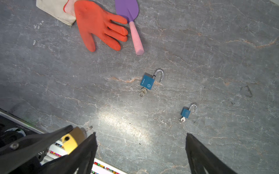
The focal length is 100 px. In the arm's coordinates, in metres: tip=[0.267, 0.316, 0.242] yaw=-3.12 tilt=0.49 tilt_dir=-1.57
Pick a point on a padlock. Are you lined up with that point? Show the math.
Padlock: pixel (72, 140)
Going straight down, the gripper lands at: (139, 101)
Offset right in the picture ≈ -0.069 m
Offset up in the picture ≈ -0.005 m
Picture right, in the arm's axes = (cos(yaw), sin(yaw)) = (cos(-3.12), sin(-3.12)) = (-1.000, -0.022)
Picture up, in the arm's axes = (-sin(yaw), cos(yaw)) = (0.022, -1.000)
Move = offset right × picture right + offset up × picture up = -0.069 × (-1.000, -0.022) + (-0.005) × (0.022, -1.000) = (0.069, 0.007) m
New position = tip + move = (0.267, 0.316) + (0.069, 0.007) = (0.336, 0.323) m
Distance to move = √(0.069² + 0.007²) = 0.069 m
Lined up (within 0.02 m)? 0.069 ≥ 0.02, so no
